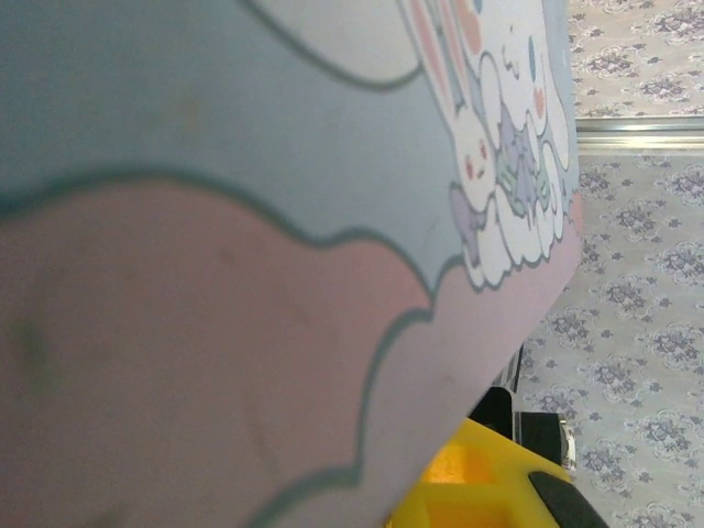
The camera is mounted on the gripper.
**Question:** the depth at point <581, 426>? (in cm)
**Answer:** 59.5 centimeters

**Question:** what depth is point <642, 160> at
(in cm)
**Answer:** 65.0 centimeters

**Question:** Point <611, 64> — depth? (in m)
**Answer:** 0.548 meters

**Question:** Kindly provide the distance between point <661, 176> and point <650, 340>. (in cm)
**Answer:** 24.4 centimeters

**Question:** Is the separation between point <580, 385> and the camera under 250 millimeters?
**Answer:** No

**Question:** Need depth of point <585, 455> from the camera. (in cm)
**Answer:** 58.4 centimeters

